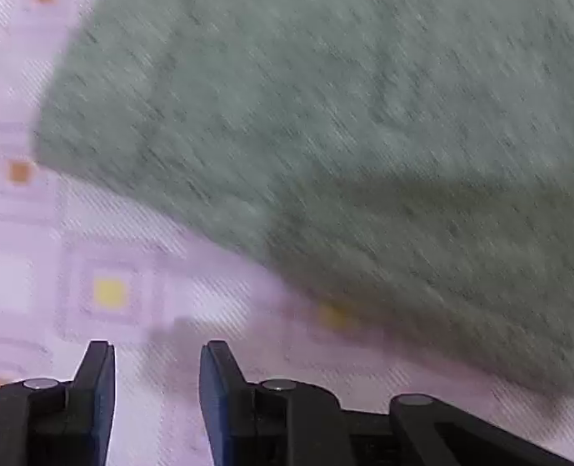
Question: For this image, determine the depth of pixel (158, 129). In inches, please.
Answer: 8.6in

Question: What is the range offset of pixel (156, 412) behind pixel (51, 393)? In inches, please.
Answer: 4.1in

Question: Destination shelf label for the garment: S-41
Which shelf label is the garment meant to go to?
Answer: The garment should go to shelf S-41.

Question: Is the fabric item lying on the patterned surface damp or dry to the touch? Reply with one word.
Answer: Unknown

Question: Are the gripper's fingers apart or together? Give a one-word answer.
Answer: Apart

Question: Looking at this photo, what's the depth of the grey-green pants located at (465, 67)? In inches, please.
Answer: 8.8in

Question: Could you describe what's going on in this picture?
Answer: A piece of grey-green fabric lies across a light surface patterned with purple and white squares, some with yellow or orange centres. Black gripper fingers reach in from the bottom edge, near the fabric. The view is close up and slightly blurry.

Question: Depth of pixel (422, 61) from the viewer? In inches, please.
Answer: 8.8in

